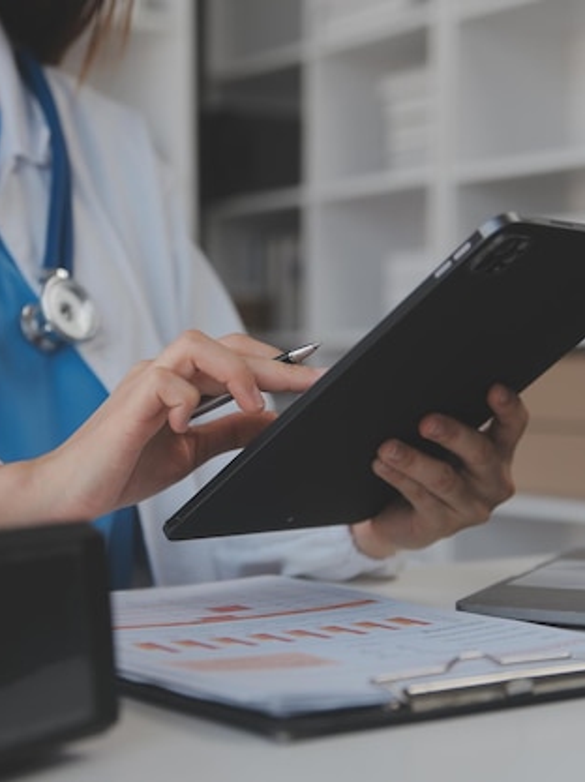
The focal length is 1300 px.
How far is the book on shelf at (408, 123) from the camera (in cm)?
313.3
